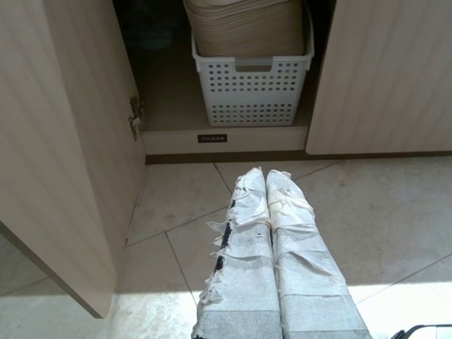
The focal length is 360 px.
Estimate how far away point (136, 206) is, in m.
0.888
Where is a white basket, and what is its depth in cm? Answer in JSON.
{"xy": [252, 85], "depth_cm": 82.1}
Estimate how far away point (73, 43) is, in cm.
53.6
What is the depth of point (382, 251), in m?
0.806
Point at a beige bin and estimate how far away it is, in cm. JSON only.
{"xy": [242, 28], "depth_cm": 73.0}
